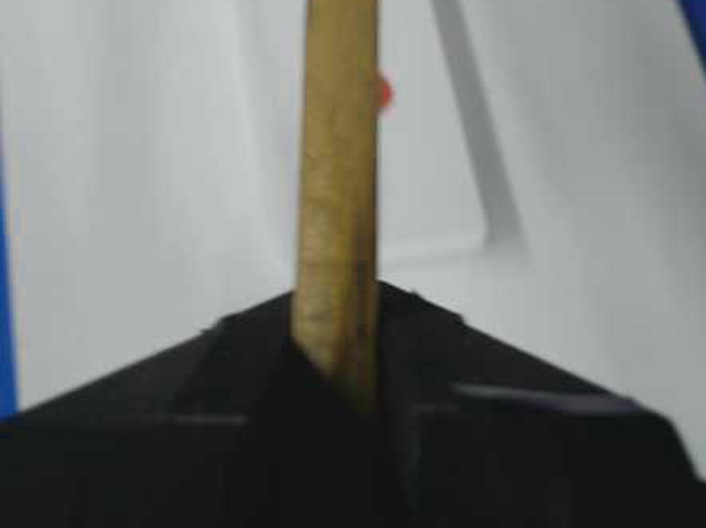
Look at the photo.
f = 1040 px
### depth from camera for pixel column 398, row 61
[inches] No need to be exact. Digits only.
12

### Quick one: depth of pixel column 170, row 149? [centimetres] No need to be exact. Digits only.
32

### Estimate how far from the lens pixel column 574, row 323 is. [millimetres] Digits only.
302

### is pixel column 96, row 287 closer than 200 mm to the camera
No

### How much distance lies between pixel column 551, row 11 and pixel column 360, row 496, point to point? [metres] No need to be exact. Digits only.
0.26

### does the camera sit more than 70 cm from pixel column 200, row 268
No

